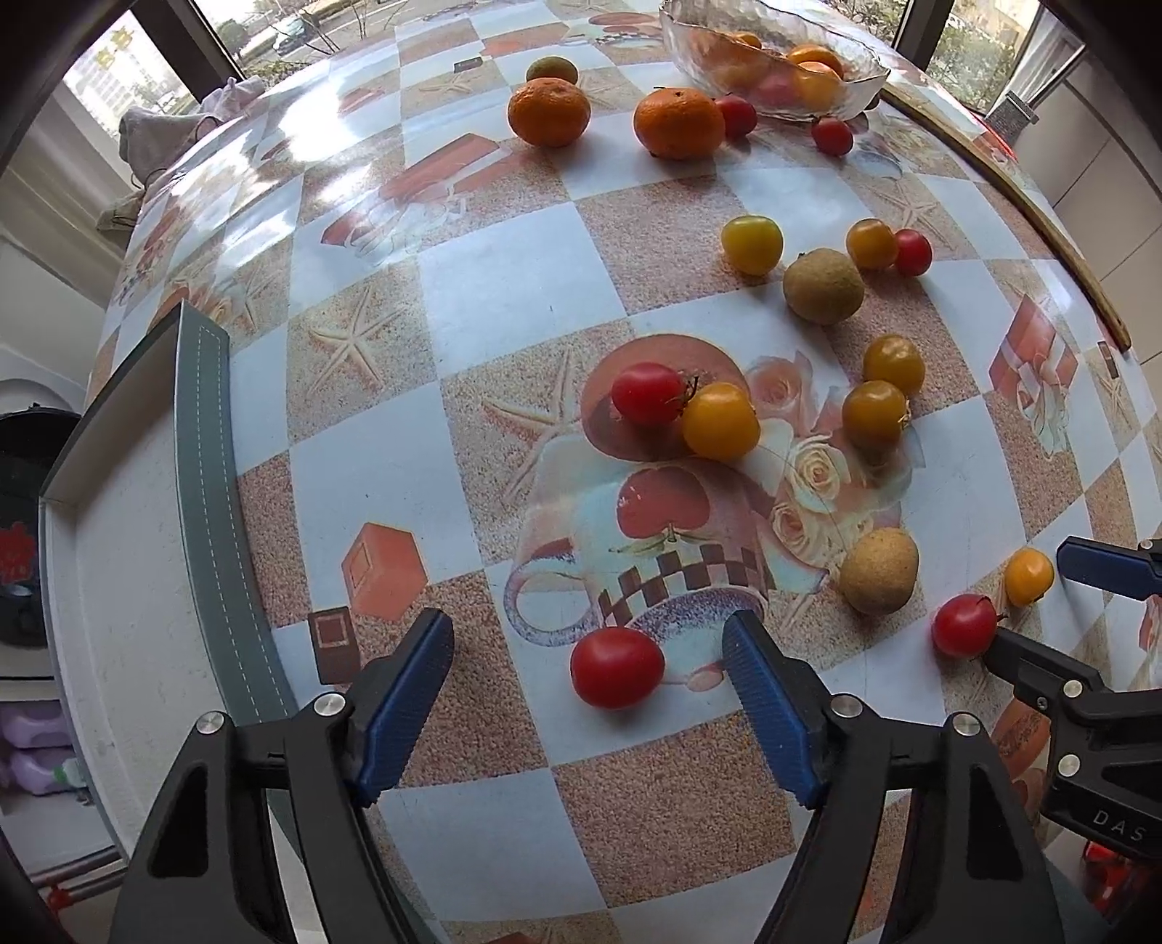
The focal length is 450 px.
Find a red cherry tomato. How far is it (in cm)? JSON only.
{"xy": [647, 394], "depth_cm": 11.7}
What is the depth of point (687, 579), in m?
0.123
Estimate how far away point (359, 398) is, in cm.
14.2
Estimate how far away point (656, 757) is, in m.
0.114
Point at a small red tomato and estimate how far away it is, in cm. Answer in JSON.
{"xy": [615, 666], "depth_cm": 10.5}
